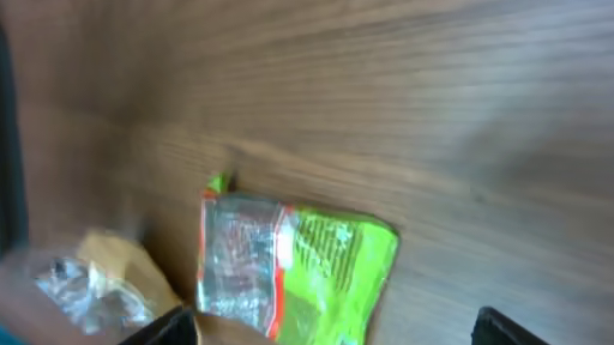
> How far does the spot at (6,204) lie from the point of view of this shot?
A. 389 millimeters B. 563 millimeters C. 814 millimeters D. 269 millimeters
B
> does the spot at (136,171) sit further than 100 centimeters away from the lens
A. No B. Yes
A
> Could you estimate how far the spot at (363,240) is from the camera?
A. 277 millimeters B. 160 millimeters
A
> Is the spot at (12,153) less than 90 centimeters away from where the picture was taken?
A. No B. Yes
B
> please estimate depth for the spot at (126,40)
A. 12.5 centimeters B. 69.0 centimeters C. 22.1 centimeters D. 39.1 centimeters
D
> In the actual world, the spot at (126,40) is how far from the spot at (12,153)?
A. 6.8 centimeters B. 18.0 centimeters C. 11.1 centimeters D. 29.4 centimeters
D
